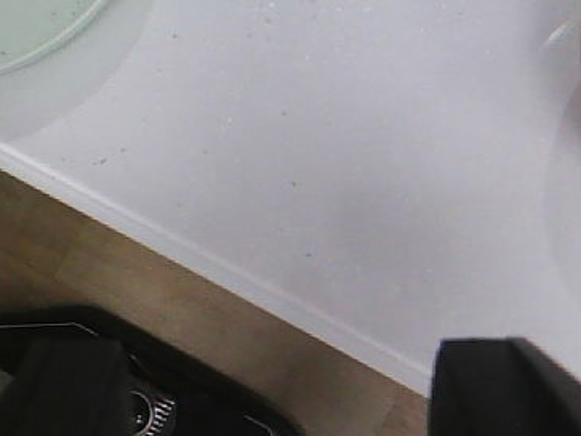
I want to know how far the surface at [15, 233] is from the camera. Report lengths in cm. 113.0
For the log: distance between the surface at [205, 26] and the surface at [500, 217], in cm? 14.5
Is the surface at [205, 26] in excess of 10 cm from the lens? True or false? true
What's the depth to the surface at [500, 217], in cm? 31.3
